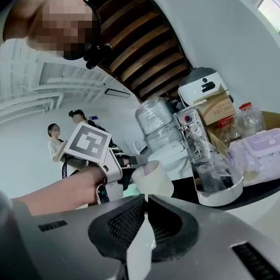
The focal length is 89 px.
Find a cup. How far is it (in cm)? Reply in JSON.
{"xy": [154, 179], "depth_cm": 19.6}
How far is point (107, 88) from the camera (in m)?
2.218
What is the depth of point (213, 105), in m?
0.620
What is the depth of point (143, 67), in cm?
131.5
